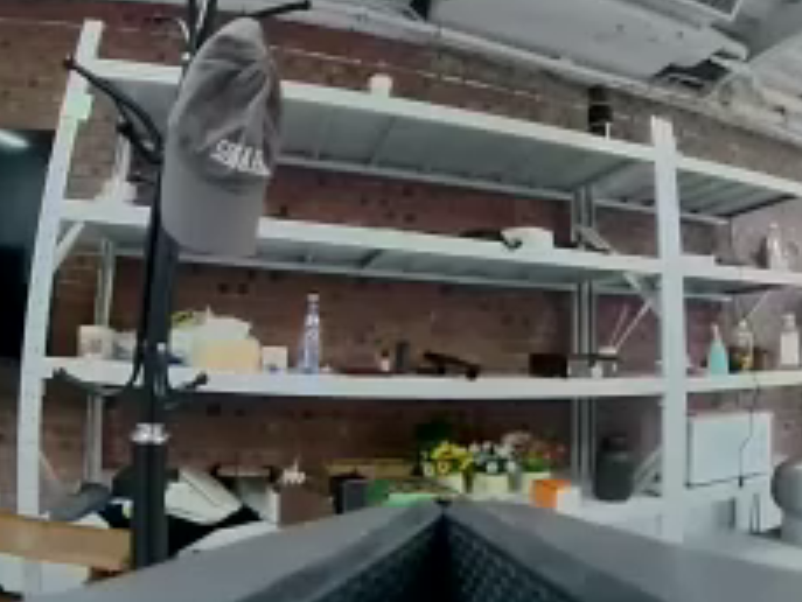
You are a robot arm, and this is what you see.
- Not the length, the width: how wide is the cap at <225, 127>?
- 0.127 m
- please estimate depth for the cap at <225, 127>
- 0.558 m
